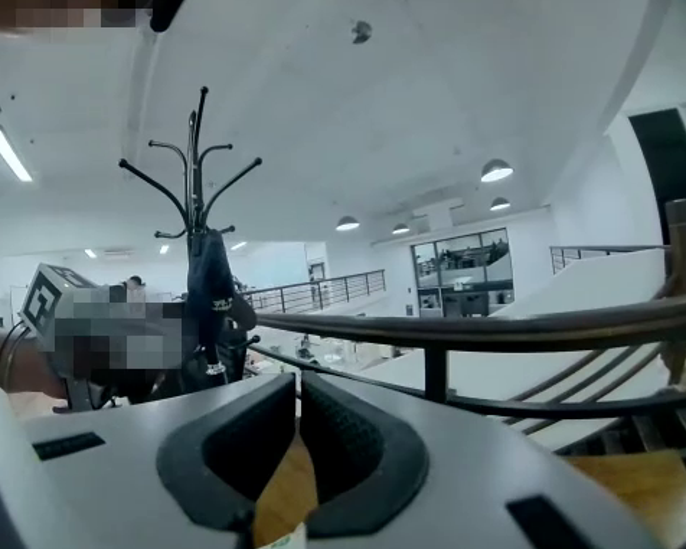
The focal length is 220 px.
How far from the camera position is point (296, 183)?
14.592ft

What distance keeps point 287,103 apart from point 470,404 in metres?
3.48

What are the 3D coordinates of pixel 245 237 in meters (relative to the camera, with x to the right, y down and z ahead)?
(-2.014, -0.790, 4.209)

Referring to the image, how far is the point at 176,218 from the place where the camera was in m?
3.30

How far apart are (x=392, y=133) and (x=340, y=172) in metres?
1.45

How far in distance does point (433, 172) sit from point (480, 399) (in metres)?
5.36

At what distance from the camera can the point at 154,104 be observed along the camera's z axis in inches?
63.29

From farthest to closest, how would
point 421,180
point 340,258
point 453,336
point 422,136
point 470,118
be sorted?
point 340,258 → point 421,180 → point 422,136 → point 470,118 → point 453,336

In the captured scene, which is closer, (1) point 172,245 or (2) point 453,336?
(2) point 453,336

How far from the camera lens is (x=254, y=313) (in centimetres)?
58.6

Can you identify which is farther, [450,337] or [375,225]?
[375,225]

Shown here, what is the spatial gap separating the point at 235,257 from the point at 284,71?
12.733ft

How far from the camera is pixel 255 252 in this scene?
194.48 inches

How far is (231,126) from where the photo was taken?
100.51 inches

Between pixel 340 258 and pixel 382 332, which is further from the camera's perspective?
pixel 340 258

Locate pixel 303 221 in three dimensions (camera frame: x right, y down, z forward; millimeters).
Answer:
(-909, -1259, 4978)

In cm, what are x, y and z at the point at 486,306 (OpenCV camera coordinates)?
(439.2, 96.4, 628.8)

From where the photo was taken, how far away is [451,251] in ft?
21.75

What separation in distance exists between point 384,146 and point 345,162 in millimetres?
837

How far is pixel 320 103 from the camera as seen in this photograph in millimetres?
2570

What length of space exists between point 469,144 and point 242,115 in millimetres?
4103

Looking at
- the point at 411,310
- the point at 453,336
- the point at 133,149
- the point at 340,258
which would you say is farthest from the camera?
the point at 411,310

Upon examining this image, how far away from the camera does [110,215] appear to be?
241.8 centimetres
